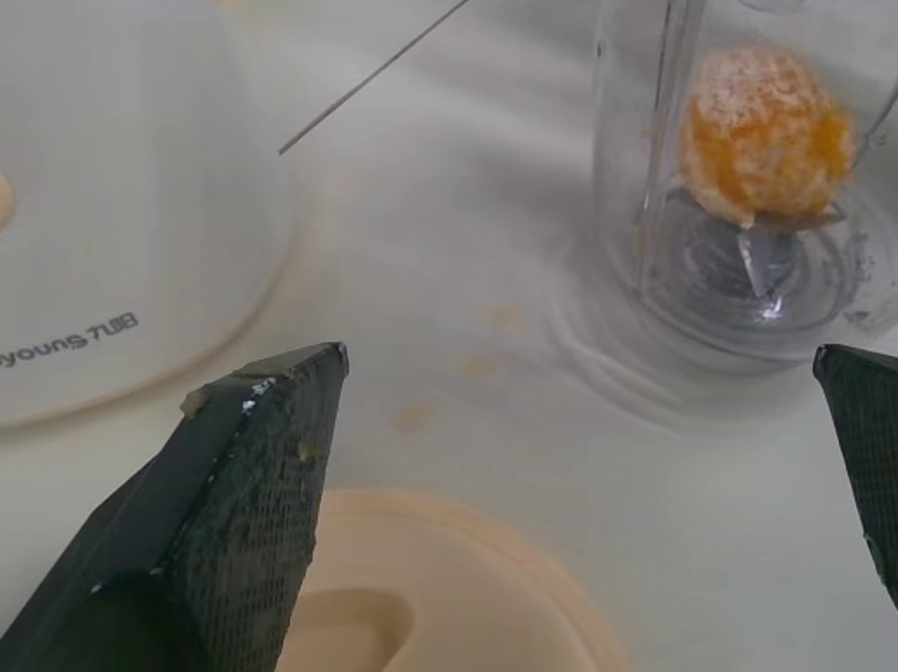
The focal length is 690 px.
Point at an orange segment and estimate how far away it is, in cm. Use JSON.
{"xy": [766, 134], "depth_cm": 19.6}
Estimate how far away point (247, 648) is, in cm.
6.6
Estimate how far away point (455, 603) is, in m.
0.148
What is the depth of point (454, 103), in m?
0.311
